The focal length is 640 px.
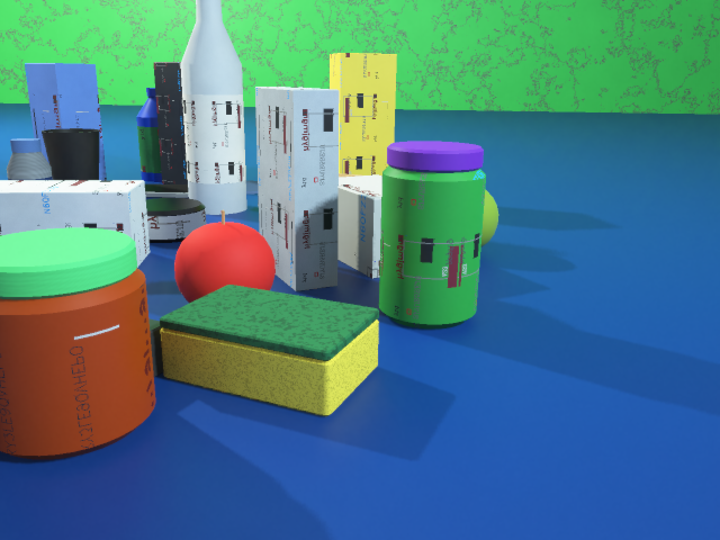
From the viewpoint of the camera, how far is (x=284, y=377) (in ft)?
1.135

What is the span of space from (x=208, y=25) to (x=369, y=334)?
558 mm

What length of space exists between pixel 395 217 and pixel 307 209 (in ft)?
0.336

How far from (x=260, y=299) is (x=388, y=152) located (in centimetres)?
14.0

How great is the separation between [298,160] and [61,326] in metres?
0.269

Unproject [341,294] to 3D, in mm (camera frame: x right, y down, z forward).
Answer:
(-16, 20, 538)

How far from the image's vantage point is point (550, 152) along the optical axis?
5.265 feet

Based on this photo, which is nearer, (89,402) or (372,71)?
(89,402)

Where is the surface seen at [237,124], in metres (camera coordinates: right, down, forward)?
(-0.156, -0.186, 0.819)

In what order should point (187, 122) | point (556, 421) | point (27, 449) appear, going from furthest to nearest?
1. point (187, 122)
2. point (556, 421)
3. point (27, 449)

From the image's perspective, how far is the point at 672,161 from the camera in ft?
4.812

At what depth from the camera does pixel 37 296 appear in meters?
0.277

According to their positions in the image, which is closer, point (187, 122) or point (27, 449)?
point (27, 449)

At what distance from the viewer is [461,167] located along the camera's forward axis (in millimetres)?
433

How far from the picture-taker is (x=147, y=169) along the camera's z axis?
106.8 centimetres

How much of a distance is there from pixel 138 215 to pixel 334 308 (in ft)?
0.979

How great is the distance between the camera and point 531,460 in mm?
308

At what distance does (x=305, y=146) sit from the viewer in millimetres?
510

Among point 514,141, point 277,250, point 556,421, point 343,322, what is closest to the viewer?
point 556,421

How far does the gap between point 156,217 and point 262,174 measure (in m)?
0.158

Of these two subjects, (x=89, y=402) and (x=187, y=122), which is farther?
(x=187, y=122)

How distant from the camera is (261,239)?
477 millimetres

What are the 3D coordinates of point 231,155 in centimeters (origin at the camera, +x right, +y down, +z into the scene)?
(-16.5, -14.6, 81.9)
